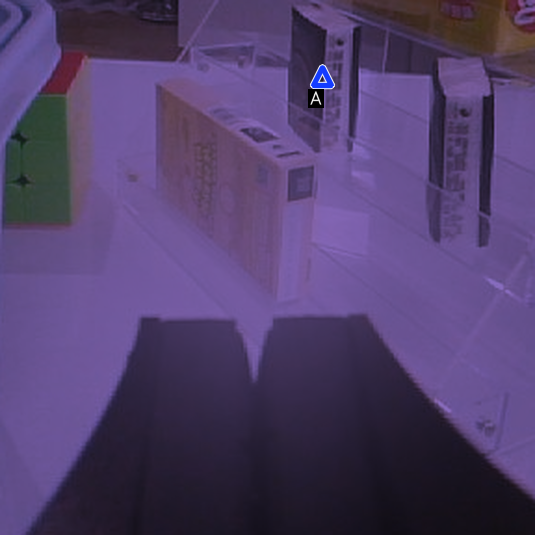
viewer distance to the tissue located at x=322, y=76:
49.8cm.
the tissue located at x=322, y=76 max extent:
7.9cm.
